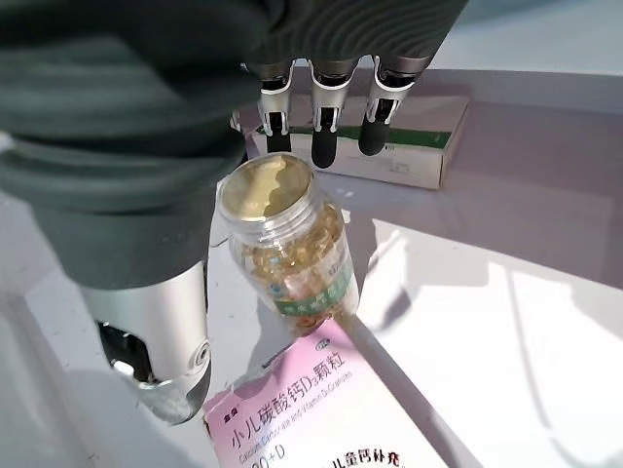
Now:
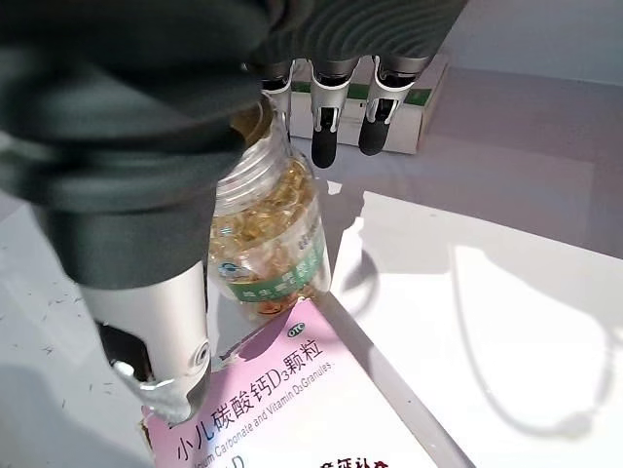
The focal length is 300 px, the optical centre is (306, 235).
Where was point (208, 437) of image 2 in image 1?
[256, 429]
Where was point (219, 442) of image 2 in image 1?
[264, 433]
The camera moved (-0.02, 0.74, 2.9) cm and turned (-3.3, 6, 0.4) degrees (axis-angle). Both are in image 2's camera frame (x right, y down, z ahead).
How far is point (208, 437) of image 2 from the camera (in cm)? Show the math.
Same point in image 1: (256, 429)
Lens distortion: small
With the camera's turn undone = (256, 429) rotated by (3.3, -6, -0.4) degrees = (227, 410)
Shift in y = 410 - 437 = -27 px
Pixels from centre = 410 - 235 = 175 px
Depth = (focal length * move down - pixels from centre * move ahead) / shift = (300 * 0.74 - 175 * 2.9) / (-27) = (222 - 507.5) / (-27) = -285.5 / (-27) = 10.6 cm
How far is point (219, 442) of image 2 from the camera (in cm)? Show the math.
Same point in image 1: (264, 433)
Lens distortion: small
With the camera's turn undone = (264, 433) rotated by (3.3, -6, -0.4) degrees = (235, 413)
Shift in y = 413 - 442 = -29 px
Pixels from centre = 413 - 235 = 178 px
Depth = (focal length * move down - pixels from centre * move ahead) / shift = (300 * 0.74 - 178 * 2.9) / (-29) = (222 - 516.2) / (-29) = -294.2 / (-29) = 10.1 cm
